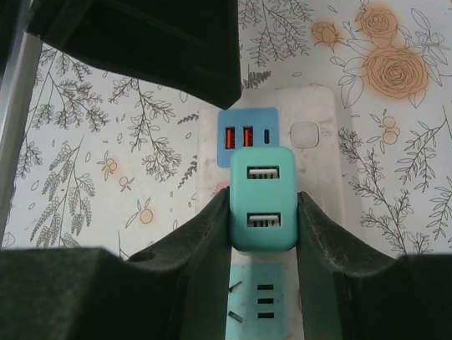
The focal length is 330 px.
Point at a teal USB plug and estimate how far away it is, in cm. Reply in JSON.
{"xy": [262, 176], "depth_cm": 12.7}
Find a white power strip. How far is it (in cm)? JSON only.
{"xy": [316, 136], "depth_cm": 18.0}
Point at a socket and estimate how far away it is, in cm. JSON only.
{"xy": [255, 303], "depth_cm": 15.5}
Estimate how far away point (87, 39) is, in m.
0.107
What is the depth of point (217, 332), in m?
0.088
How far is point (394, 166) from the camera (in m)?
0.205
